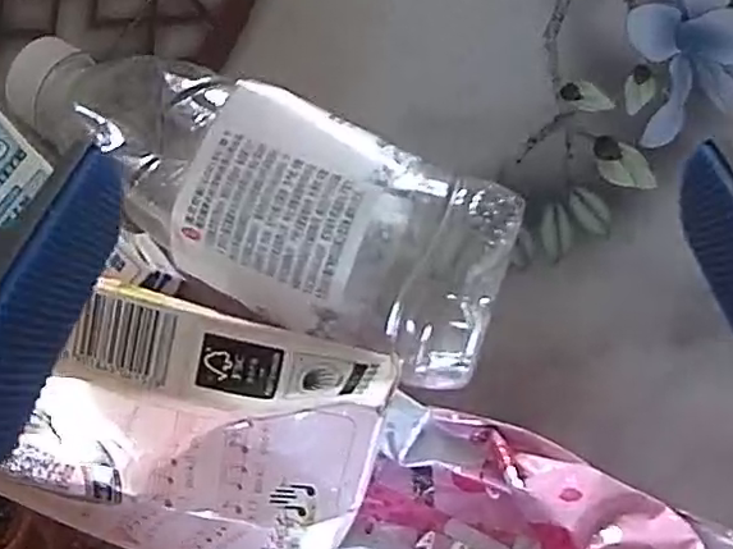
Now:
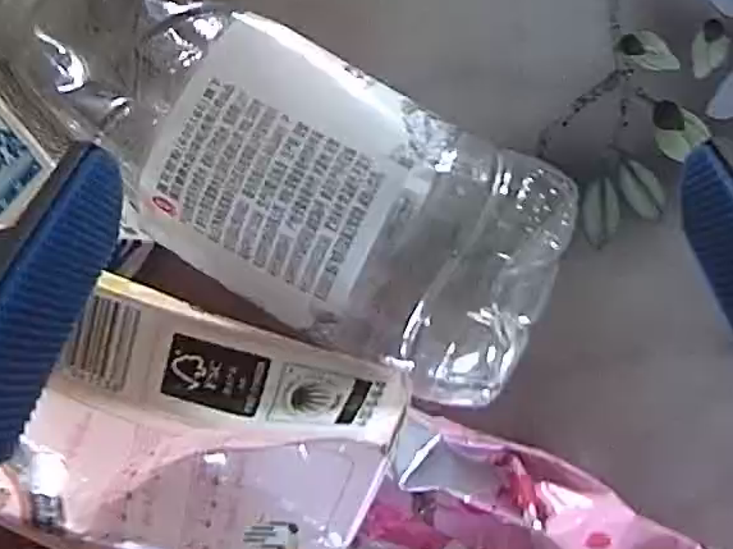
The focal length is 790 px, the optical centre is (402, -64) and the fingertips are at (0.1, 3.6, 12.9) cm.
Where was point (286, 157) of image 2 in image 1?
[287, 186]
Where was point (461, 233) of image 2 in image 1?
[427, 235]
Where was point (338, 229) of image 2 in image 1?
[331, 239]
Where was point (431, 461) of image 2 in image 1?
[423, 439]
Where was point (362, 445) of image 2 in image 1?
[361, 408]
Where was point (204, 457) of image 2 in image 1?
[233, 426]
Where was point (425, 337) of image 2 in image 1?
[405, 322]
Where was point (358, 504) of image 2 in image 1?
[362, 465]
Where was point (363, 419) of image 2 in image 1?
[361, 389]
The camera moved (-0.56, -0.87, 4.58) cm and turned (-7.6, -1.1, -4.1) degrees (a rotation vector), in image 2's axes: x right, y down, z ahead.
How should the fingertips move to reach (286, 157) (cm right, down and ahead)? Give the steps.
Same point in image 1: (287, 186)
Lens distortion: small
With the camera's turn undone = (287, 186) rotated by (7.6, 1.1, 4.1) degrees = (293, 66)
Parallax in y = 66 - 157 = -91 px
Pixels from centre = 66 - (-64) = 130 px
Depth = (focal length * move down - pixels from centre * move ahead) / parallax = (790 * (-0.87) - 130 * 4.58) / (-91) = (-687.3 - 595.4) / (-91) = -1282.7 / (-91) = 14.1 cm
Right of the camera ~ -2.1 cm
Down from the camera ~ 4.1 cm
From the fingertips = (right, down, depth) - fingertips = (-2.1, 4.1, 14.1) - (0.1, 3.6, 12.9) = (-2.2, 0.5, 1.2) cm
Between the fingers? maybe
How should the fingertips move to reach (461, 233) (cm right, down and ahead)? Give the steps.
Same point in image 1: (427, 235)
Lens distortion: noticeable, but triangulation still works here
With the camera's turn undone = (427, 235) rotated by (7.6, 1.1, 4.1) degrees = (424, 122)
Parallax in y = 122 - 233 = -111 px
Pixels from centre = 122 - (-64) = 186 px
Depth = (focal length * move down - pixels from centre * move ahead) / parallax = (790 * (-0.87) - 186 * 4.58) / (-111) = (-687.3 - 851.88) / (-111) = -1539.18 / (-111) = 13.9 cm
Right of the camera ~ 1.1 cm
Down from the camera ~ 5.5 cm
From the fingertips = (right, down, depth) - fingertips = (1.1, 5.5, 13.9) - (0.1, 3.6, 12.9) = (1.0, 1.9, 1.0) cm
Between the fingers? no
